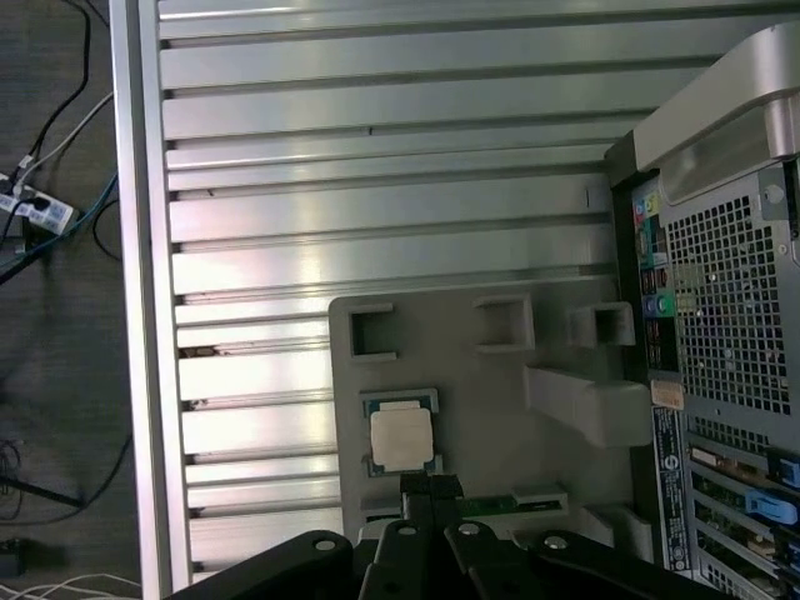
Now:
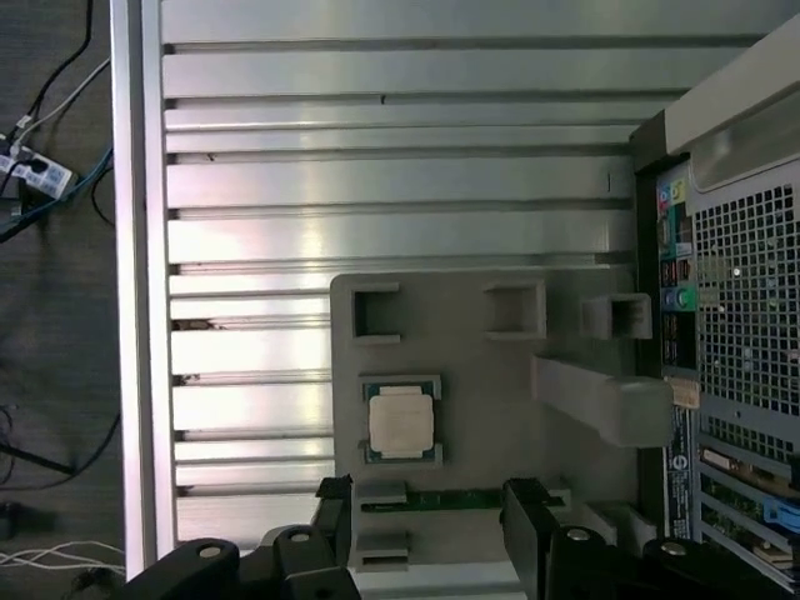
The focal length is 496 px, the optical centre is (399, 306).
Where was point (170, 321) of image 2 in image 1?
[177, 350]
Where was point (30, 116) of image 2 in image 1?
[32, 156]
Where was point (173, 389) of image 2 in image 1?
[182, 414]
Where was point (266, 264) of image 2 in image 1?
[267, 291]
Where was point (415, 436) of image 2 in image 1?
[416, 449]
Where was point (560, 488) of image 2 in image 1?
[557, 492]
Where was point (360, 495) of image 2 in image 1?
[366, 508]
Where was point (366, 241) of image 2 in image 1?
[361, 265]
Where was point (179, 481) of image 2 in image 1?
[191, 504]
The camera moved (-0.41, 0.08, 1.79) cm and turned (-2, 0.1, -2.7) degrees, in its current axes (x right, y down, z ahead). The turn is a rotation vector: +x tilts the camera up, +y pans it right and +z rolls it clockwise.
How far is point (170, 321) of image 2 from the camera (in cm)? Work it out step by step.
In image 1: (177, 350)
Lens distortion: small
Without the rotation = (177, 350) rotated by (2, -0.1, 2.7) degrees = (175, 322)
Parallax in x = 175 - 170 = 5 px, too small to triangulate
Estimated depth ≈ 35.2 cm
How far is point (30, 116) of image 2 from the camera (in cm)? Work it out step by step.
In image 1: (32, 156)
Lens distortion: small
Without the rotation = (32, 156) rotated by (2, -0.1, 2.7) degrees = (34, 119)
Parallax in x = 34 - 30 = 4 px, too small to triangulate
Estimated depth ≈ 112.9 cm
